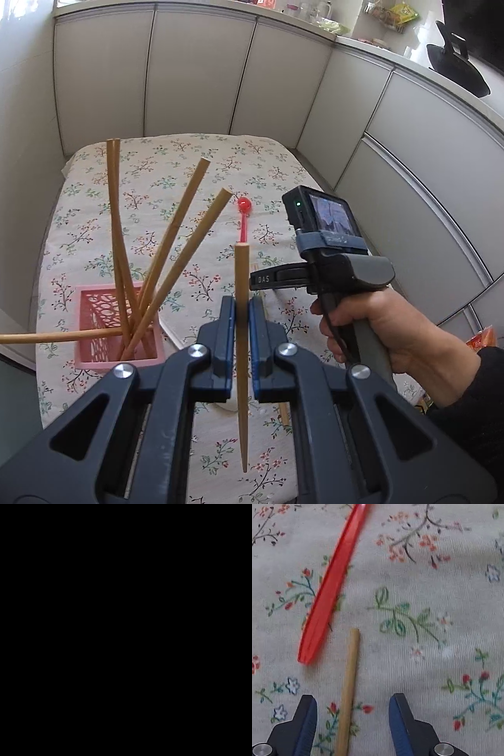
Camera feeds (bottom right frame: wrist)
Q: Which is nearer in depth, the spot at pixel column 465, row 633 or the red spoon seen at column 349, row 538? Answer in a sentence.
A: Between the spot at pixel column 465, row 633 and the red spoon seen at column 349, row 538, the lens is nearest to the spot at pixel column 465, row 633.
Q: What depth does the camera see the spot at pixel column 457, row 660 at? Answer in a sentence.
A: The image puts the spot at pixel column 457, row 660 at a depth of 0.118 m.
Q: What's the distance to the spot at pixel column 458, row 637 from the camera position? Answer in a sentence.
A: The estimated depth of the spot at pixel column 458, row 637 from the camera is 0.121 m.
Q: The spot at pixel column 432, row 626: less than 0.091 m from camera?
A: no
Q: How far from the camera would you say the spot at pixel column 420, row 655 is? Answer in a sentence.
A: The spot at pixel column 420, row 655 lies at roughly 0.122 m from the camera.
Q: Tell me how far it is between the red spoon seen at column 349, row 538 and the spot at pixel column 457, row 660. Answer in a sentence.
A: The vector from the red spoon seen at column 349, row 538 to the spot at pixel column 457, row 660 has a length of 0.095 m.
